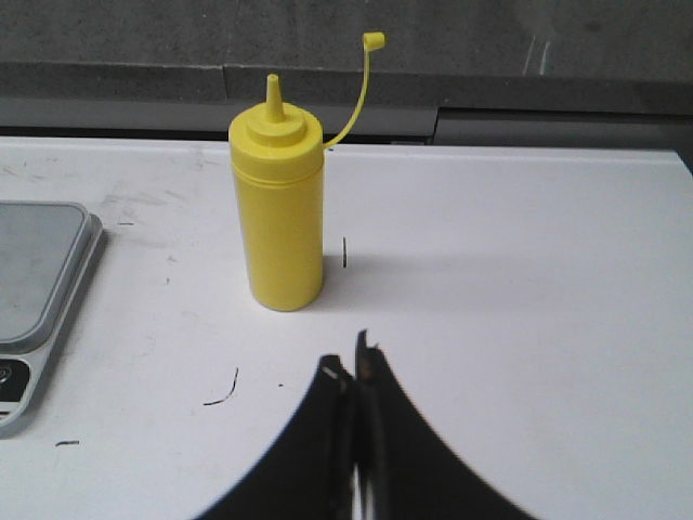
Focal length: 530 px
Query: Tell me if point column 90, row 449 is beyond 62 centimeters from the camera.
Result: No.
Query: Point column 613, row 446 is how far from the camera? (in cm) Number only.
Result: 37.7
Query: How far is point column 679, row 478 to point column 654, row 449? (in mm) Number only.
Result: 23
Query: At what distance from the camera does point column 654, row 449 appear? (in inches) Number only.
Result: 14.8
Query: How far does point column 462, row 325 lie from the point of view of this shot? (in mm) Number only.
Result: 443
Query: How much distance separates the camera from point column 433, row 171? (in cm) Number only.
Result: 57.8
